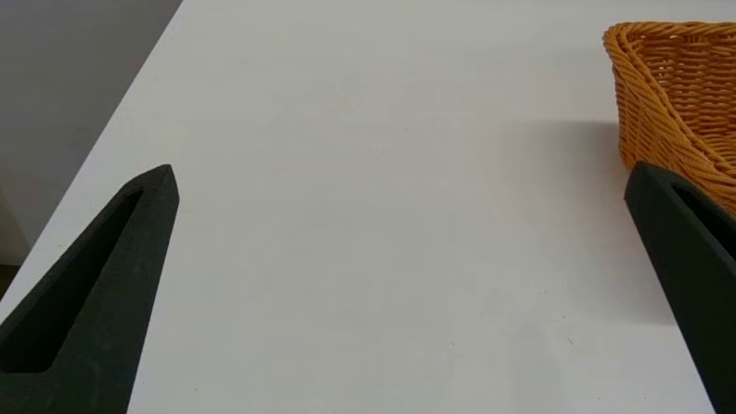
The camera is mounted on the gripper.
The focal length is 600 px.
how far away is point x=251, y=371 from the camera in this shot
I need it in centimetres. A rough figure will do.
~31 centimetres
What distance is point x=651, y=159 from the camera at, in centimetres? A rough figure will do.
~39 centimetres
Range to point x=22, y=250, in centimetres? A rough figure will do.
~112 centimetres
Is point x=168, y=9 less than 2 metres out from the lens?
yes
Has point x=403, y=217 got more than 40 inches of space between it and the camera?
no
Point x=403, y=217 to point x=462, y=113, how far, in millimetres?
~137 millimetres
